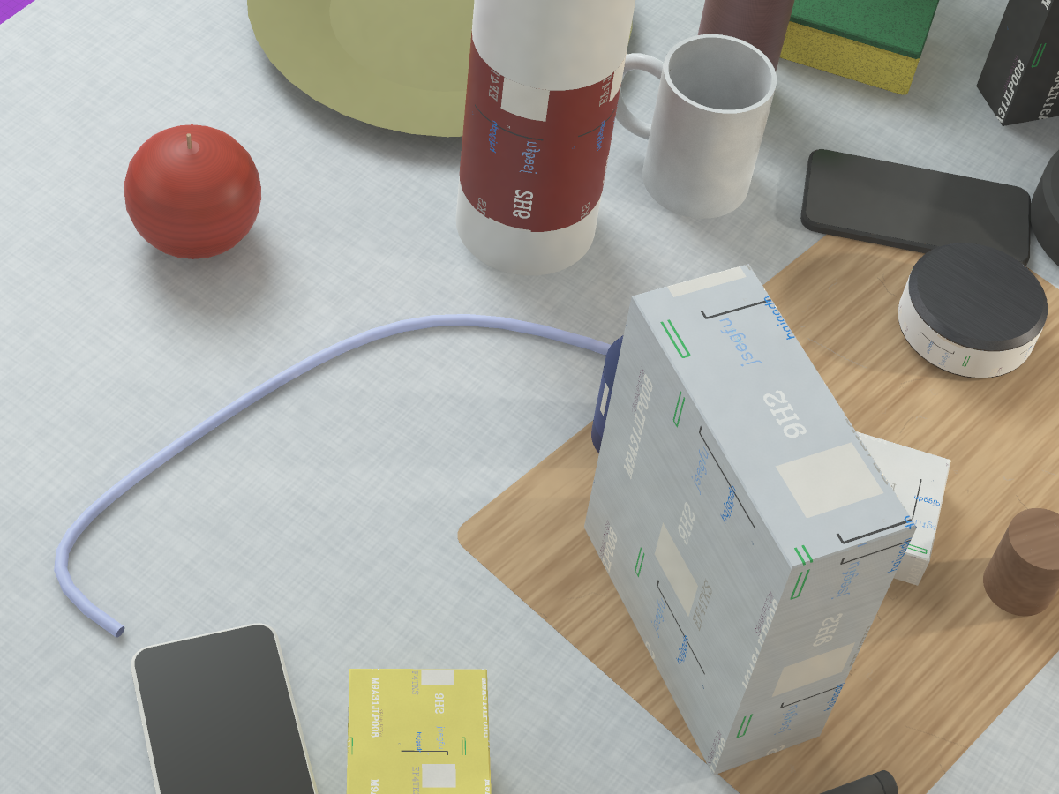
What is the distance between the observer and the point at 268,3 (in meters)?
1.25

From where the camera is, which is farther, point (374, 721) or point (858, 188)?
point (858, 188)

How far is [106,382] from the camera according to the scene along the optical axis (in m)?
1.06

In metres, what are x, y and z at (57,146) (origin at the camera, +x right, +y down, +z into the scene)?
(-0.297, -0.158, 1.170)

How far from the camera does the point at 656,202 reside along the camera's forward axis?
1.19 metres

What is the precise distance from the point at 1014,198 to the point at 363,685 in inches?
22.74

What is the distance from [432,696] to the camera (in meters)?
0.88

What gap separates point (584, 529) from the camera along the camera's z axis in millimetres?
1031

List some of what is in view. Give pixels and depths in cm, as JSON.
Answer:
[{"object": "box", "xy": [739, 516], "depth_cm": 82.5}, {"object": "phone", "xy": [912, 205], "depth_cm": 119.5}]

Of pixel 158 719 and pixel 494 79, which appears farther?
pixel 494 79

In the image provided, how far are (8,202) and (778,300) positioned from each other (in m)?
0.48

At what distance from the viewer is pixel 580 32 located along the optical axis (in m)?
0.99

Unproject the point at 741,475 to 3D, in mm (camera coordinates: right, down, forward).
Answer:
(93, 34, 816)

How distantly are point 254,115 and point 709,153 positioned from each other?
0.975 ft

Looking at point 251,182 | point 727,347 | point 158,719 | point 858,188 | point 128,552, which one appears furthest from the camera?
point 858,188

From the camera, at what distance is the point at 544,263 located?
3.720 ft

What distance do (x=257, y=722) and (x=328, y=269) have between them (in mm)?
311

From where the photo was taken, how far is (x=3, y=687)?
3.089 ft
